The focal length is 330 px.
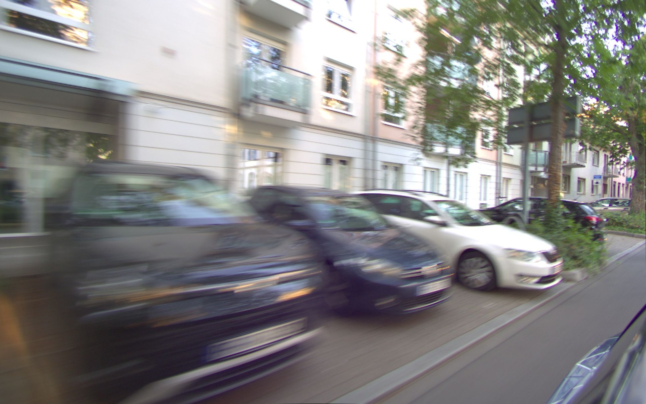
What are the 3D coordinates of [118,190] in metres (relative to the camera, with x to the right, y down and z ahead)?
(-2.28, -0.08, 3.80)

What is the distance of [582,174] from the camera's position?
3129 cm

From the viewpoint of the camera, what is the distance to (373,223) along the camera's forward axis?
5.00m

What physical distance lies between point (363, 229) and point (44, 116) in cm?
764

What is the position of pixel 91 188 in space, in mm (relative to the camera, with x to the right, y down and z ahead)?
(-1997, -84, 2938)

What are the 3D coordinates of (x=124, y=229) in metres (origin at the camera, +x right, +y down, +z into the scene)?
(-1.50, 0.23, 2.58)

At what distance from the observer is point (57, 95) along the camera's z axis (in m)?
6.99

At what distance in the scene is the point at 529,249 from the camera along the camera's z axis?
5.09 metres

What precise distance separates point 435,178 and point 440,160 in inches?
34.0

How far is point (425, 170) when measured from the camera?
596 inches

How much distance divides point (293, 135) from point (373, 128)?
147 inches

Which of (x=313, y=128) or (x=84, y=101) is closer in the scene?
(x=84, y=101)

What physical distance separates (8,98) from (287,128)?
20.8 ft

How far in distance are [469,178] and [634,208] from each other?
7.42m

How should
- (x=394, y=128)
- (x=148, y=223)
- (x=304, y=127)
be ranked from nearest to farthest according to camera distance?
(x=148, y=223), (x=304, y=127), (x=394, y=128)

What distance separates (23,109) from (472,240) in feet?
30.8

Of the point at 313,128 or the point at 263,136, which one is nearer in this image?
the point at 263,136

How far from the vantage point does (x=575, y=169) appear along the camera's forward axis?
2994 centimetres

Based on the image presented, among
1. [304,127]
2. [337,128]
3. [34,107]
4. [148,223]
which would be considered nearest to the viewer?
[148,223]

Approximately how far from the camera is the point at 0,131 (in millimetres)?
8985

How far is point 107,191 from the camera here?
12.2ft

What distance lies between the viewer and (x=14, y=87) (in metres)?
6.48

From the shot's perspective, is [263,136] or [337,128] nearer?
[263,136]
